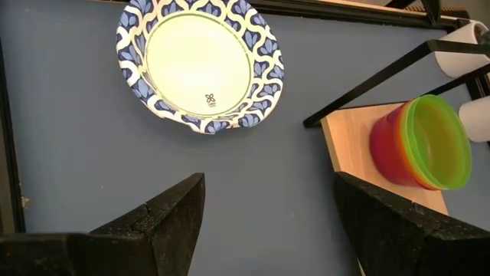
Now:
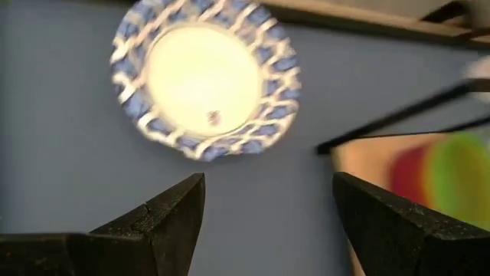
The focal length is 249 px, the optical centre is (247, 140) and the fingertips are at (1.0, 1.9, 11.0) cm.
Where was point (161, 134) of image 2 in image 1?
[168, 112]
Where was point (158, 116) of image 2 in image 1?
[163, 98]
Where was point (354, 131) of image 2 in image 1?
[337, 100]
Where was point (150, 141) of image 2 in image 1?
[159, 118]
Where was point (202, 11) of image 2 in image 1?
[192, 2]
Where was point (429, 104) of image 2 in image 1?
[400, 66]
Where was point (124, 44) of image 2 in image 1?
[127, 33]
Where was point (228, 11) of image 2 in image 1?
[215, 1]
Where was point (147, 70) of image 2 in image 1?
[147, 58]
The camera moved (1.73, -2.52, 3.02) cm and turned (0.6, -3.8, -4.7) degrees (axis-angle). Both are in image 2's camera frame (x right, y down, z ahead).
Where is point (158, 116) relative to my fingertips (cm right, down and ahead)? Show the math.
Match in image 1: (163, 98)
Lens distortion: small
Corrected for the turn = (163, 98) rotated by (-0.6, 3.8, 4.7) degrees = (185, 96)
Parallax in x = 185 - 158 = 27 px
Pixels from centre = 185 - 247 = -62 px
Depth = (focal length * move right - pixels from centre * move ahead) / parallax = (249 * 1.73 - (-62) * 3.02) / 27 = (430.77 - (-187.24)) / 27 = 618.01 / 27 = 22.9 cm
Right of the camera = (x - centre x) * depth / focal length = (158 - 247) * 22.9 / 249 = -8.2 cm
Down from the camera = (y - centre y) * depth / focal length = (116 - 140) * 22.9 / 249 = -2.2 cm
Offset = (right, down, depth) - fingertips = (-8.2, -2.2, 22.9) - (1.0, 1.9, 11.0) = (-9.2, -4.1, 11.9) cm
Between the fingers? no
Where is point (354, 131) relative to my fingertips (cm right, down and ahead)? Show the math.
Match in image 1: (337, 100)
Lens distortion: small
Corrected for the turn = (337, 100) rotated by (-0.6, 3.8, 4.7) degrees = (359, 110)
Parallax in y = 110 - 131 = -21 px
Pixels from centre = 110 - 140 = -30 px
Depth = (focal length * move down - pixels from centre * move ahead) / parallax = (249 * (-2.52) - (-30) * 3.02) / (-21) = (-627.48 - (-90.6)) / (-21) = -536.88 / (-21) = 25.6 cm
Right of the camera: about 11.1 cm
Down from the camera: about -1.0 cm
Offset = (right, down, depth) - fingertips = (11.1, -1.0, 25.6) - (1.0, 1.9, 11.0) = (10.1, -2.9, 14.6) cm
Between the fingers? no
